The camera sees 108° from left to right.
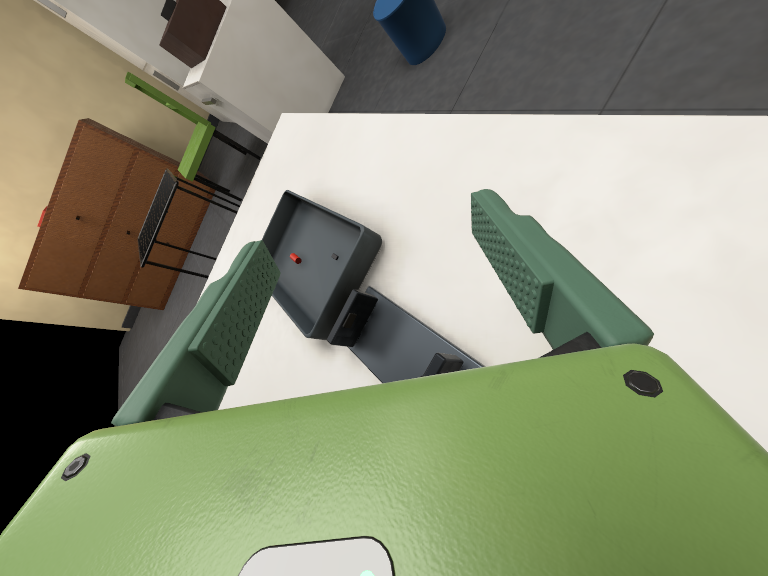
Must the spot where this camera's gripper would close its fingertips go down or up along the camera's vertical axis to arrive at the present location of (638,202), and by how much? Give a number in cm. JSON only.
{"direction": "up", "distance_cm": 2.9}

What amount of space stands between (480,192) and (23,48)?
5.449 metres

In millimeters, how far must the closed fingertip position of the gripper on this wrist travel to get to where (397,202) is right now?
193

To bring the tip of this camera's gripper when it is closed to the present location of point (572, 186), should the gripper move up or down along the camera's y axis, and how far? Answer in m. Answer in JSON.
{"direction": "up", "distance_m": 0.049}

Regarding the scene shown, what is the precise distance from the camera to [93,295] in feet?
10.228

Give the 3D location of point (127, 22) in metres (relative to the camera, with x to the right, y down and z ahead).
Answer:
(-2.414, -2.499, 2.639)

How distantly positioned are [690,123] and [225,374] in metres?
0.289

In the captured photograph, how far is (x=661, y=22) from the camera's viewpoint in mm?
830

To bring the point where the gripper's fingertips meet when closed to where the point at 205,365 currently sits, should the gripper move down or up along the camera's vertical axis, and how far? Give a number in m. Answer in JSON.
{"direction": "down", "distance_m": 0.052}

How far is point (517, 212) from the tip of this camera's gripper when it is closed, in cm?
15.0

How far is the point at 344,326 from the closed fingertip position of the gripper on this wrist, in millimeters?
148

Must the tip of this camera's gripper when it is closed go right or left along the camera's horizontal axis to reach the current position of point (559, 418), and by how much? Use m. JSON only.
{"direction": "right", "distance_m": 0.033}

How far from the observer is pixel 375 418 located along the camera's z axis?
0.045 m

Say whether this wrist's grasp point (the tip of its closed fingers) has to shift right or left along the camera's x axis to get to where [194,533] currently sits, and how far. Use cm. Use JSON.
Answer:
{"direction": "left", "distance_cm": 1.7}

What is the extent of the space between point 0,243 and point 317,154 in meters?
5.492

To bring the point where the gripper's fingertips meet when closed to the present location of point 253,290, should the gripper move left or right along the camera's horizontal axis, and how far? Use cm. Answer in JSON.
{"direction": "left", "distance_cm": 5.0}

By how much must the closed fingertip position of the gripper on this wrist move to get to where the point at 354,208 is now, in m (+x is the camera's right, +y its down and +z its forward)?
(-0.031, -0.079, 0.227)

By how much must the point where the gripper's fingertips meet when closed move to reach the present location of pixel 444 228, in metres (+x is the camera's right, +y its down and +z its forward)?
(0.067, -0.031, 0.128)

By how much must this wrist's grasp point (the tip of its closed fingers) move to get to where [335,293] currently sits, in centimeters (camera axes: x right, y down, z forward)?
(-4.4, 3.2, 16.1)

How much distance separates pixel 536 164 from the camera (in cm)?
22.9
